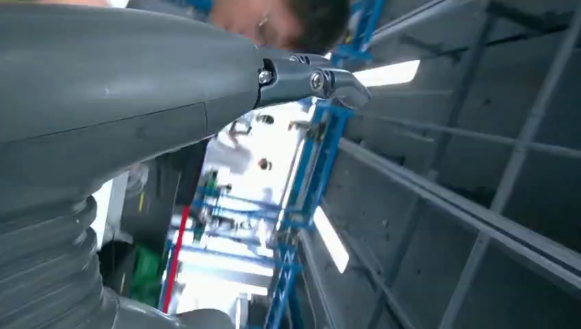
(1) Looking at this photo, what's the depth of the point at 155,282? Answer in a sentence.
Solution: The estimated depth of the point at 155,282 from the camera is 8.6 ft.
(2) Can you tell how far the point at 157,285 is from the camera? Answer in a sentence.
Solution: The distance from the camera to the point at 157,285 is 8.6 ft.
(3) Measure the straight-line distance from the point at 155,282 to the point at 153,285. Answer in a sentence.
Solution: The estimated distance from the point at 153,285 to the point at 155,282 is 0.1 ft.
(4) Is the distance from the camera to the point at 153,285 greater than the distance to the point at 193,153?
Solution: yes
